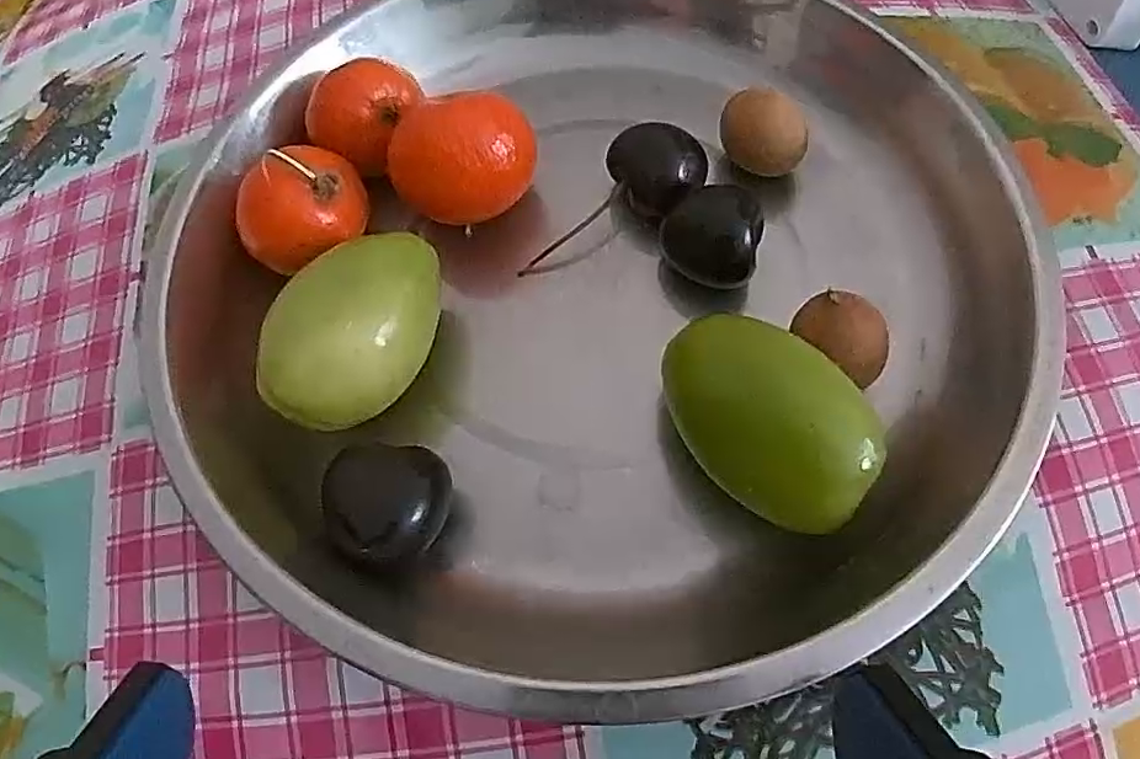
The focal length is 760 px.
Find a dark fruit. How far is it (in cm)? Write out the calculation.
Pixel: (385, 498)
Edge pixels: (321, 505), (451, 505)
Apparent size = 451 - 321 = 130 px
Actual size ≈ 2.9 cm
Distance from the camera = focal length * actual size / apparent size = 760 * 2.9 / 130 = 17.0 cm
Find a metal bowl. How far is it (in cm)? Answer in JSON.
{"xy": [597, 582], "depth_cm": 17.0}
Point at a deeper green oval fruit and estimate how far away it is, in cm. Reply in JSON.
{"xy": [782, 432], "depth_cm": 14.4}
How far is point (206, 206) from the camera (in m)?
0.20
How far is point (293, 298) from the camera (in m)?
0.17
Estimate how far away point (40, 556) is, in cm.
19.5
